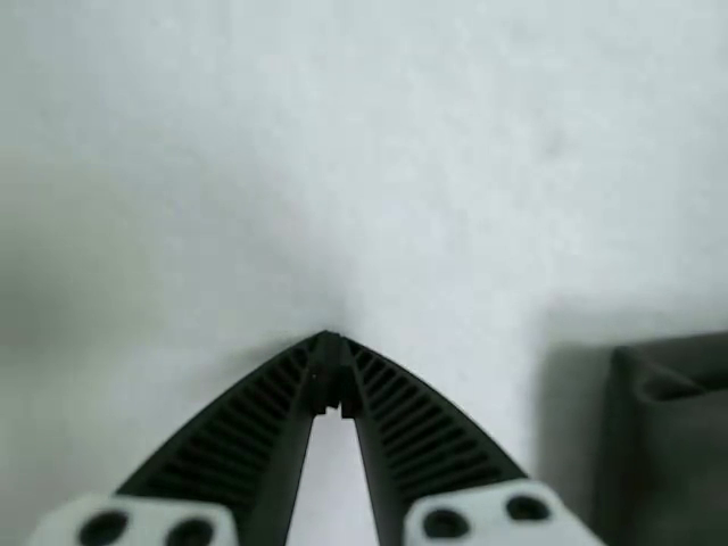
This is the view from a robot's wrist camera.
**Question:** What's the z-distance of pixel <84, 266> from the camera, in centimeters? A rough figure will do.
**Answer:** 13

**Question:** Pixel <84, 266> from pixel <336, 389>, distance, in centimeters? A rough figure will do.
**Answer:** 7

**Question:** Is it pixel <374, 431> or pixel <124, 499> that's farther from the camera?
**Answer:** pixel <374, 431>

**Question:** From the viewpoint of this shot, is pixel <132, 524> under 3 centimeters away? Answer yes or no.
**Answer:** No.

